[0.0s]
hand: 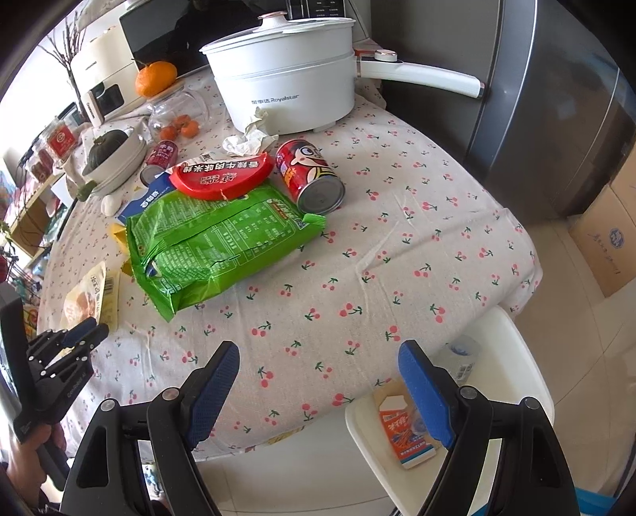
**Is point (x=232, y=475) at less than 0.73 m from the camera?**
Yes.

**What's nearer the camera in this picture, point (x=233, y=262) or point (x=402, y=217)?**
point (x=233, y=262)

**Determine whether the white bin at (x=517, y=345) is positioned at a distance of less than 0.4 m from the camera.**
Yes.

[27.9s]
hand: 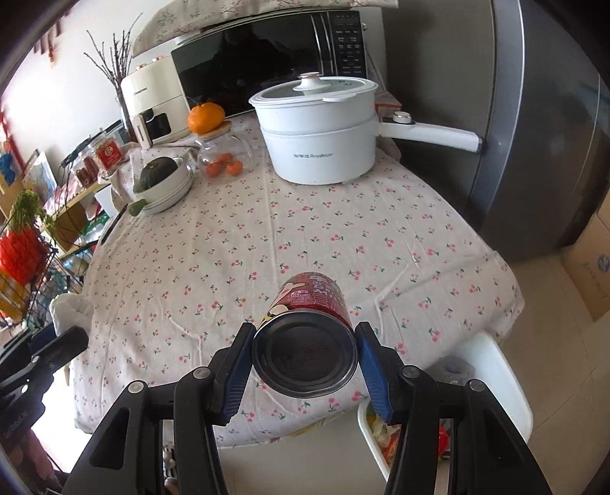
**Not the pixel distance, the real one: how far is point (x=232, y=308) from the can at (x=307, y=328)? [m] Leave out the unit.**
0.218

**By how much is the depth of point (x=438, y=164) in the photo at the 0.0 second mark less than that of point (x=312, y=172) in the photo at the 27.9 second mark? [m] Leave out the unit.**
0.113

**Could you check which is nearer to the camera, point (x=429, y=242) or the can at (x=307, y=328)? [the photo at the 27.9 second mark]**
can at (x=307, y=328)

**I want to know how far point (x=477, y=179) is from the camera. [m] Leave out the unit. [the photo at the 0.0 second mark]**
0.378

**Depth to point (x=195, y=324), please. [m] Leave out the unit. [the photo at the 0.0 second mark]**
0.211

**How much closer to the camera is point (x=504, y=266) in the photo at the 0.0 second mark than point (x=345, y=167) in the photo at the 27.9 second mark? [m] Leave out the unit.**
0.179

